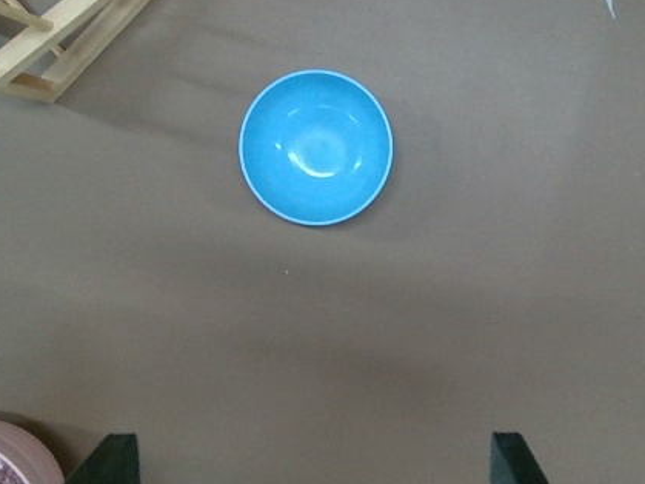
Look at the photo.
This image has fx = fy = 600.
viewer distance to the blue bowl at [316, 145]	55.9 cm
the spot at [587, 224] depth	55.3 cm
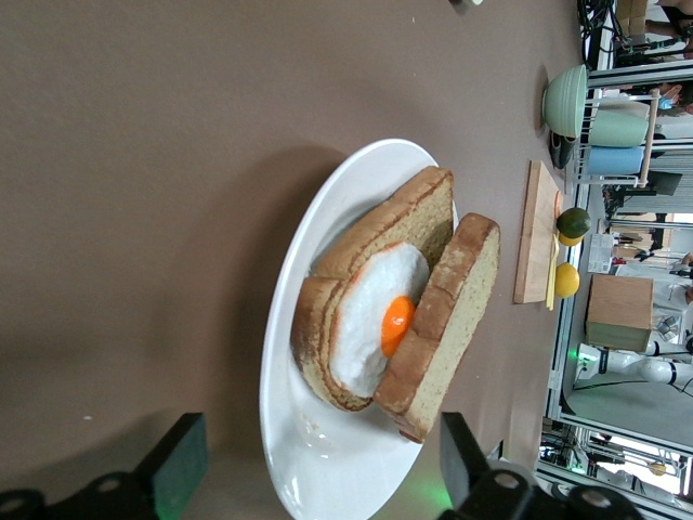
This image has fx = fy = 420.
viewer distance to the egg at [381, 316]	22.6 cm
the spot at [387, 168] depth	23.1 cm
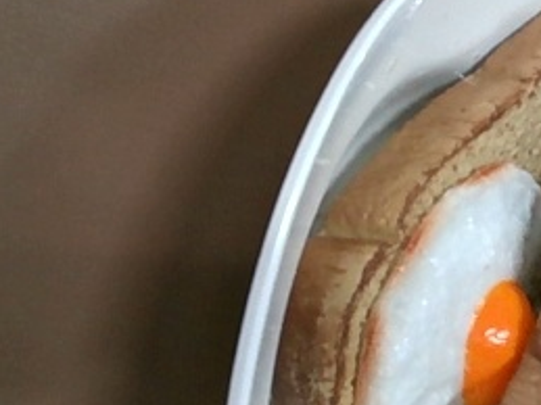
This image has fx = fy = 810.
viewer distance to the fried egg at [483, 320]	19.8 cm
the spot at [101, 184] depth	15.2 cm
